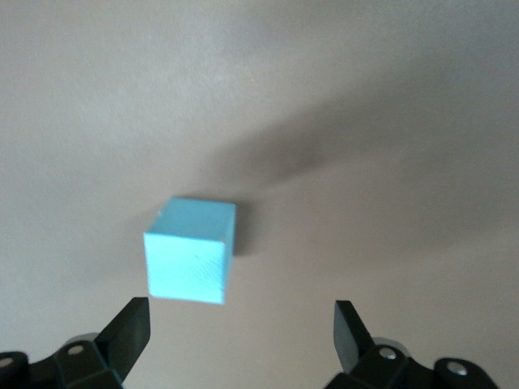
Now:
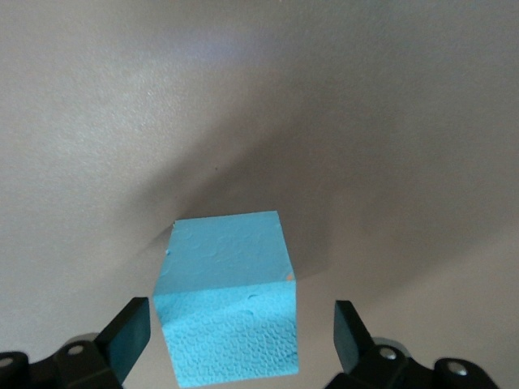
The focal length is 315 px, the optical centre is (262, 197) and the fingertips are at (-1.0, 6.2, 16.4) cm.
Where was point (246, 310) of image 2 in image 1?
[195, 254]
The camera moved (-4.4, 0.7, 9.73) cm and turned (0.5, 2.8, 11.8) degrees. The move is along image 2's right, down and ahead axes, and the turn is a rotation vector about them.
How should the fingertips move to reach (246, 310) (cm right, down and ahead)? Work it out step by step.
Same point in image 1: (195, 254)
Lens distortion: small
With the camera's turn undone = (195, 254) rotated by (-0.5, -2.8, -11.8) degrees = (192, 272)
Shift in x = 192 - 246 = -54 px
Pixels from centre = 192 - 262 = -70 px
Depth = (focal length × move right - pixels from centre × move ahead) / shift = (315 × (-4.4) - (-70) × 9.73) / (-54) = (-1386 - (-681.1)) / (-54) = -704.9 / (-54) = 13.1 cm
Right of the camera = (x - centre x) × depth / focal length = (246 - 262) × 13.1 / 315 = -0.7 cm
Down from the camera = (y - centre y) × depth / focal length = (310 - 197) × 13.1 / 315 = 4.7 cm
From the fingertips = (right, down, depth) - fingertips = (-0.7, 4.7, 13.1) - (-1.0, 6.2, 16.4) = (0.3, -1.5, -3.3) cm
Between the fingers? no
